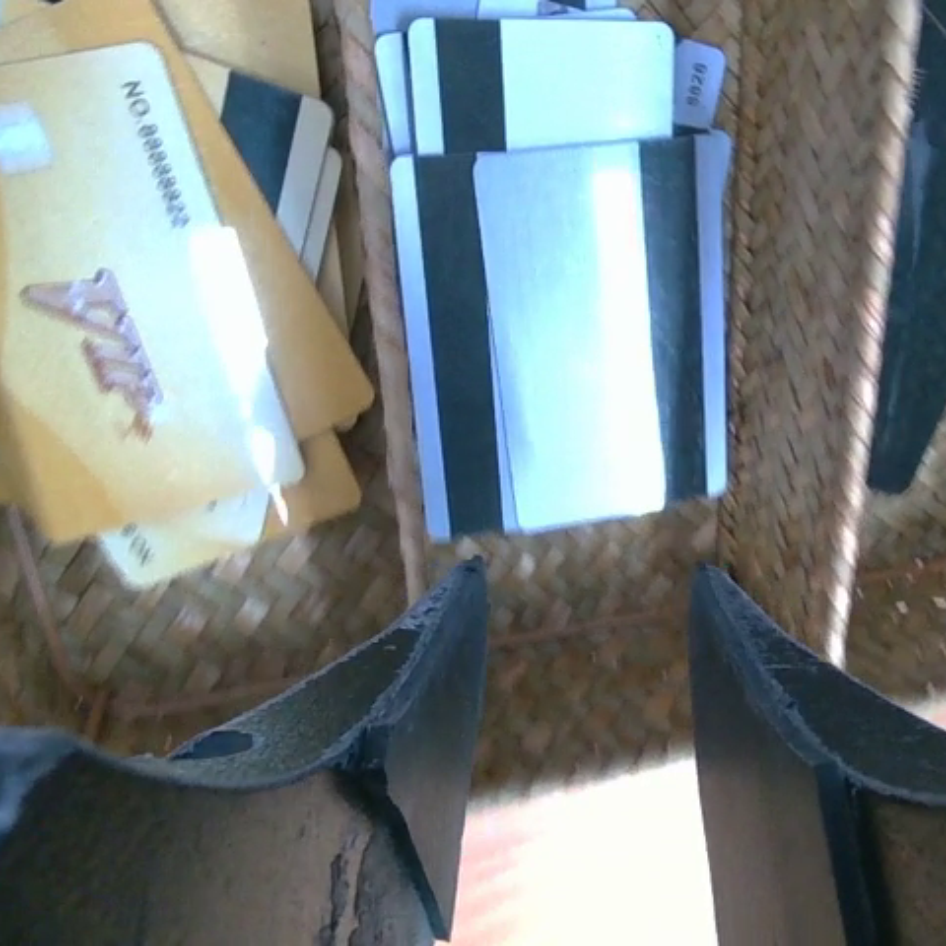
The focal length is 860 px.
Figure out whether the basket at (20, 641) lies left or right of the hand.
left

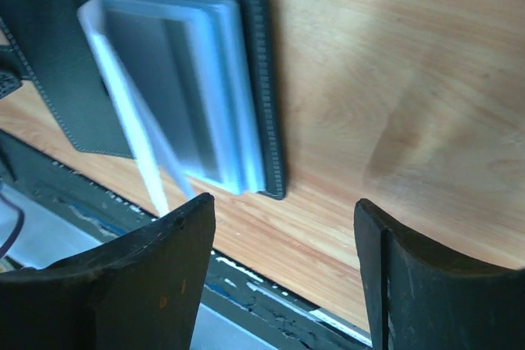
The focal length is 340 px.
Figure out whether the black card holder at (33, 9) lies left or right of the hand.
left

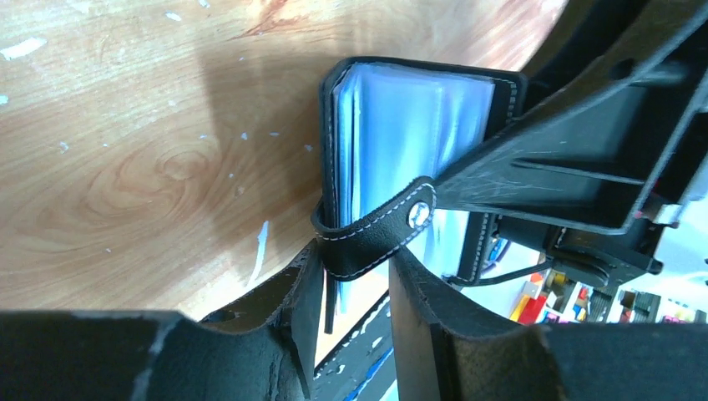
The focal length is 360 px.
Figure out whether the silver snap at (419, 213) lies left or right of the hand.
right

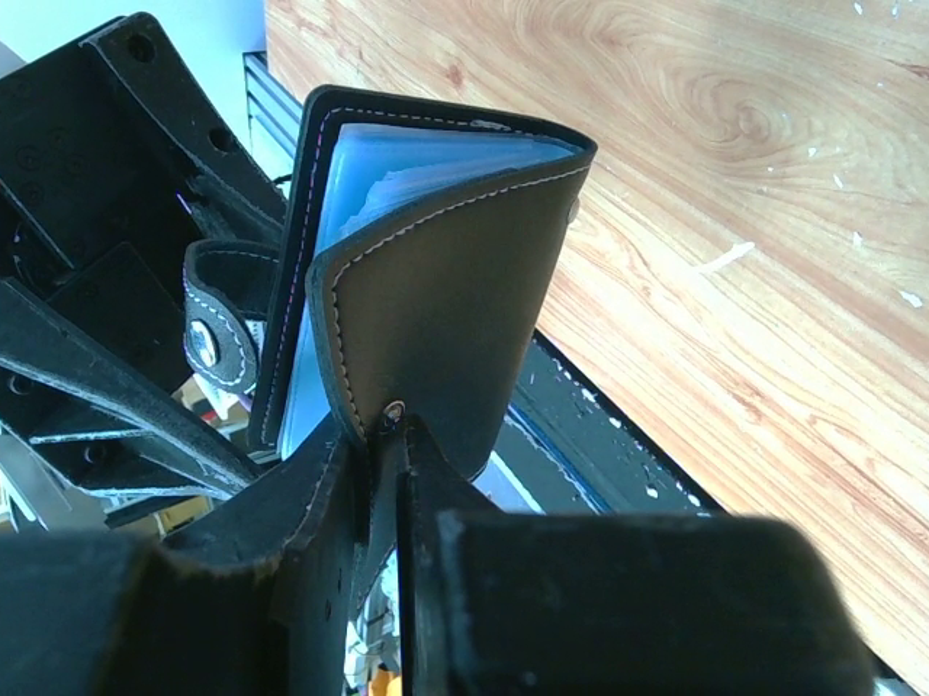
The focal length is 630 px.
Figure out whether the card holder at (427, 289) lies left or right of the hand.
right

